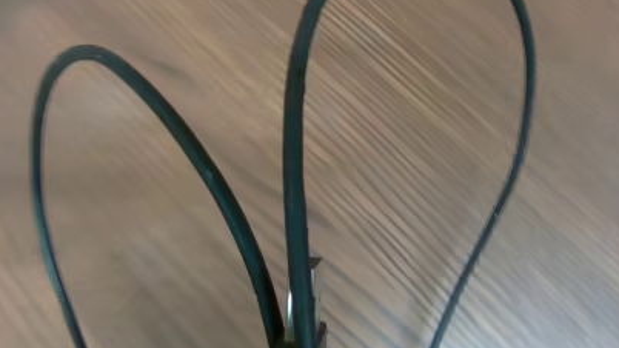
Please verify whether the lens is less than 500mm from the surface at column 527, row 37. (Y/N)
Y
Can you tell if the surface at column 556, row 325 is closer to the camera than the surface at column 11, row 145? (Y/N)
Y
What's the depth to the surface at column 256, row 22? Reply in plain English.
The camera is separated from the surface at column 256, row 22 by 287mm.
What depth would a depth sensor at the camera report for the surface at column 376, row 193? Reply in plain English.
From the lens, the surface at column 376, row 193 is about 254mm away.
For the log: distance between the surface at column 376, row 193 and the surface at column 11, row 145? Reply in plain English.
The straight-line distance between the surface at column 376, row 193 and the surface at column 11, row 145 is 195mm.
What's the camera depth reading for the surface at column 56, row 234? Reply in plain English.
The picture puts the surface at column 56, row 234 at a depth of 252mm.
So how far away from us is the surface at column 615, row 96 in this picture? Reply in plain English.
The surface at column 615, row 96 has a depth from the camera of 268mm.
